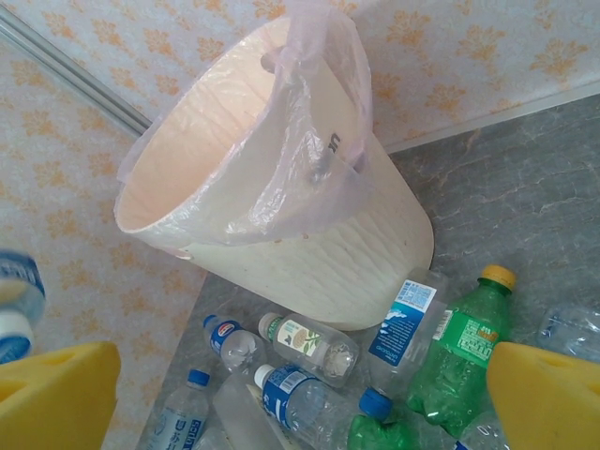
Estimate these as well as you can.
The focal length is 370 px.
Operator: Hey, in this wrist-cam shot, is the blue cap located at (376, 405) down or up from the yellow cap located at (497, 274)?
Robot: down
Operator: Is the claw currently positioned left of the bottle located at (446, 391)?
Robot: yes
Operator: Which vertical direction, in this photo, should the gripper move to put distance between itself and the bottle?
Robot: up
